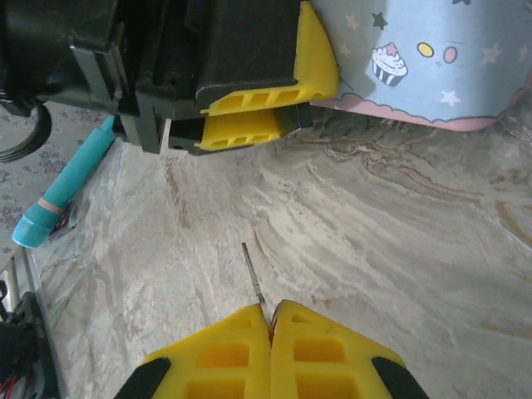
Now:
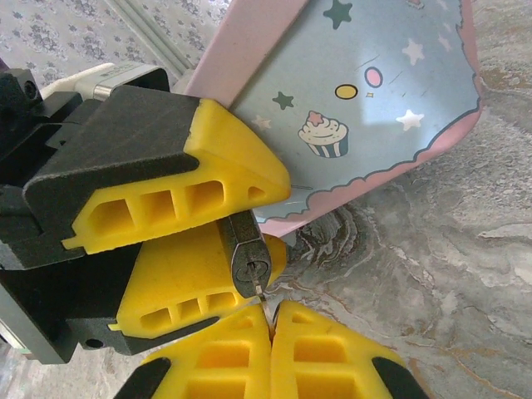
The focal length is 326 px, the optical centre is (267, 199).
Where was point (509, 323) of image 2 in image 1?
out of view
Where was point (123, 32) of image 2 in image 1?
out of view
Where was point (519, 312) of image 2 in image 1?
out of view
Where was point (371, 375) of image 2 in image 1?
on the gripper
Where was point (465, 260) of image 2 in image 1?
out of view
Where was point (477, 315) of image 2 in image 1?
out of view
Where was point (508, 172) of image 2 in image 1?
out of view
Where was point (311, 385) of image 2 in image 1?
on the gripper
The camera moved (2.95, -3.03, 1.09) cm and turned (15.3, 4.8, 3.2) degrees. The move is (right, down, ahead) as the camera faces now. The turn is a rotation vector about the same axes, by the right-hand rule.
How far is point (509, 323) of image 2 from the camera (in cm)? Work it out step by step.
In image 1: out of view, so can't triangulate
Depth ≈ 11.4 cm
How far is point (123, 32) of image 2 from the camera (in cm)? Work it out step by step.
In image 1: out of view, so can't triangulate
Depth ≈ 70.0 cm
